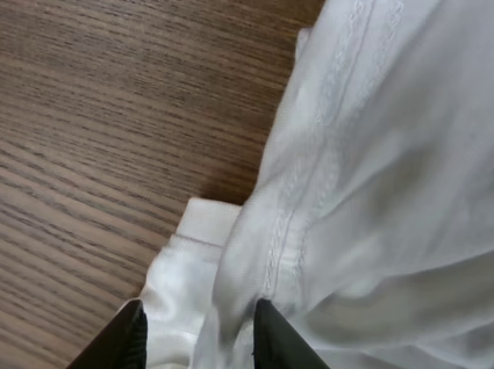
**Report the distance the white cloth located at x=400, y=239 lies ahead of the fingertips along the gripper's heading. Answer in millimeters. Digits only.**
25

**How much do I need to move up or down, in my own frame, to center the gripper on the white cloth in millimeters?**
7 up

**Does the end effector need a leftward or rightward shift to align with the white cloth?**
right

